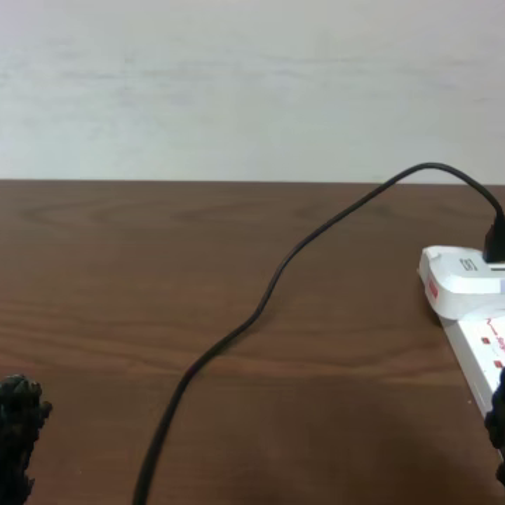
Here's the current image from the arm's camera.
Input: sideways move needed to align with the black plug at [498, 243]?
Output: Right by 0.18 m.
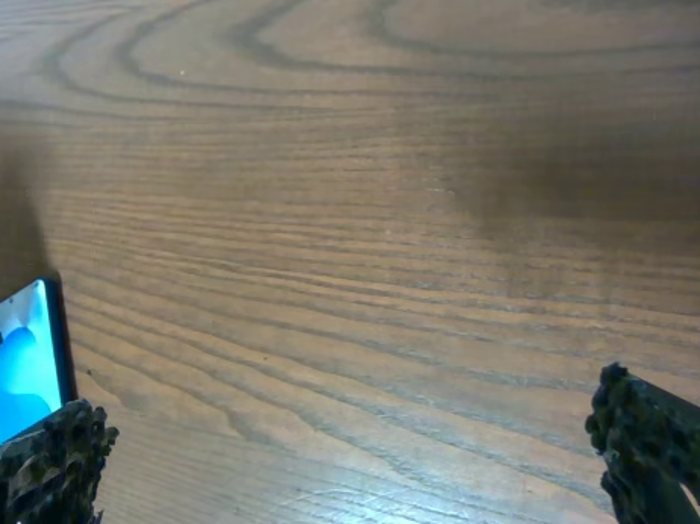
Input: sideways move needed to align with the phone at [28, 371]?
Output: Left by 0.20 m.
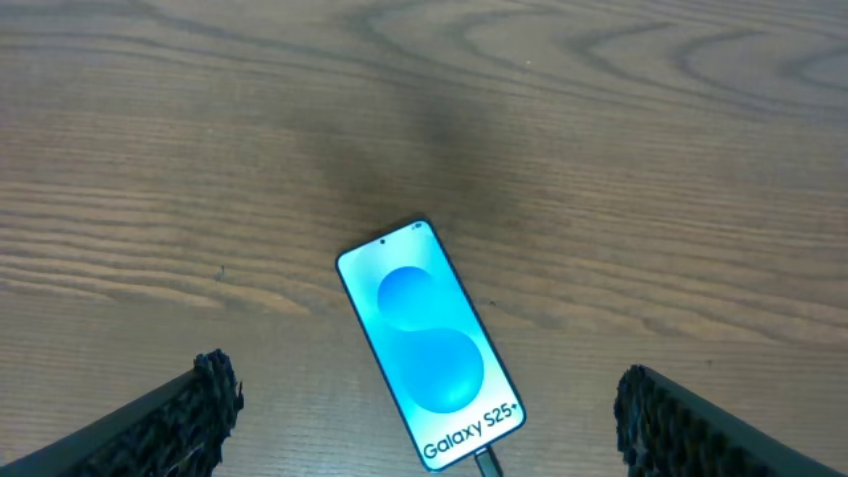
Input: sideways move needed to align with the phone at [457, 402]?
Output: Right by 0.02 m.
